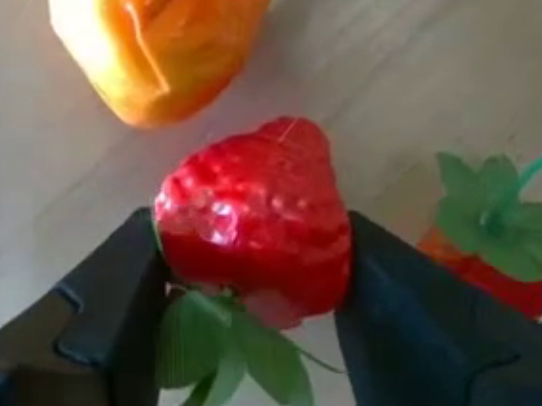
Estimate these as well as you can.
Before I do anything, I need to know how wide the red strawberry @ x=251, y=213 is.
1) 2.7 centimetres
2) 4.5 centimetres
1) 2.7 centimetres
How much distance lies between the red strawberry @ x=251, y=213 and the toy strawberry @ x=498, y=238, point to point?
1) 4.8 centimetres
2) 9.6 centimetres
1) 4.8 centimetres
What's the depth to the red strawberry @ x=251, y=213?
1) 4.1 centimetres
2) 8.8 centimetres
2) 8.8 centimetres
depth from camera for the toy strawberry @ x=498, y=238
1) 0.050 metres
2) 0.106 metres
2) 0.106 metres
